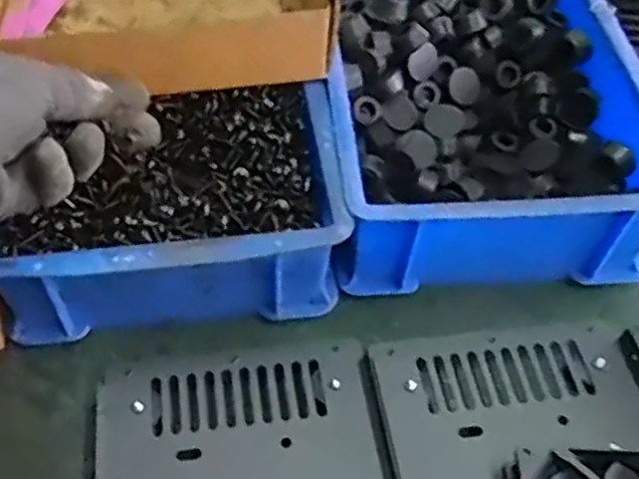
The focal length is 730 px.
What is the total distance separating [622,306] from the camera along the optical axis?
0.470 meters

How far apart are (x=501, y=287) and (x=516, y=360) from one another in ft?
0.183

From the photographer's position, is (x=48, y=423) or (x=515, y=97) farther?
(x=515, y=97)

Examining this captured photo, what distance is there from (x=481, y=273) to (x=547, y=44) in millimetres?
191

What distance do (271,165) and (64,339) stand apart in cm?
16.1

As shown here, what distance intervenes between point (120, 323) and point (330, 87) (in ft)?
0.636

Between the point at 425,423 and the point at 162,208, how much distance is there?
18.8 cm

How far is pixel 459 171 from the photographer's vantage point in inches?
18.95

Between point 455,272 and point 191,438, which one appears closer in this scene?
point 191,438

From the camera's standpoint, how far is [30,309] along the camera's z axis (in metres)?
0.415

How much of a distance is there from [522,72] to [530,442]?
27.2cm

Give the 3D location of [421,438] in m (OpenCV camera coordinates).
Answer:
(0.054, 0.106, 0.387)

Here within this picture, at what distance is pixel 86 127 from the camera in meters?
0.359

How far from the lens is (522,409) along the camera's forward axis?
0.406 meters

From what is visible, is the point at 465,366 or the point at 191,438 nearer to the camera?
the point at 191,438

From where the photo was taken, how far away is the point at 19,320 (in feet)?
1.360

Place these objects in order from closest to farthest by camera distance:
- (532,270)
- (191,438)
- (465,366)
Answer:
(191,438) < (465,366) < (532,270)

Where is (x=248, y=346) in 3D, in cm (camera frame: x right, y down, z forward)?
(-4.2, 6.2, 42.1)

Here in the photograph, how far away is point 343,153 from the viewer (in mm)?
423

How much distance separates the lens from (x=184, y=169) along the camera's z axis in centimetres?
44.5

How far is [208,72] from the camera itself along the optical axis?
1.462 ft

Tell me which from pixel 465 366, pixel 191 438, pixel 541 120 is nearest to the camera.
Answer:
pixel 191 438

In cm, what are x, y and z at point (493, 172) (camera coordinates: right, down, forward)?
(11.9, -4.5, 51.0)
